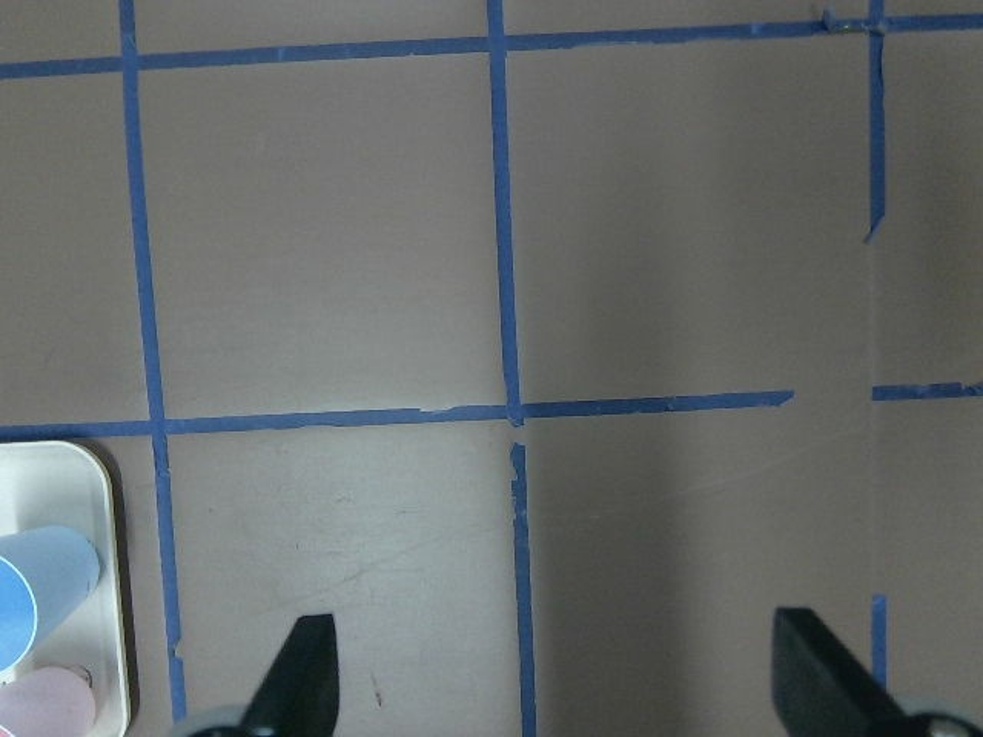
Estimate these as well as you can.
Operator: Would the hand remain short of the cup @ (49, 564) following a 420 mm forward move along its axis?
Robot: no
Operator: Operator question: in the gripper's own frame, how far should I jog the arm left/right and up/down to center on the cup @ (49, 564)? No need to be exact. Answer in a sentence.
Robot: The in-plane displacement from the gripper axis to the cup @ (49, 564) amounts to 283 mm left and 89 mm down.
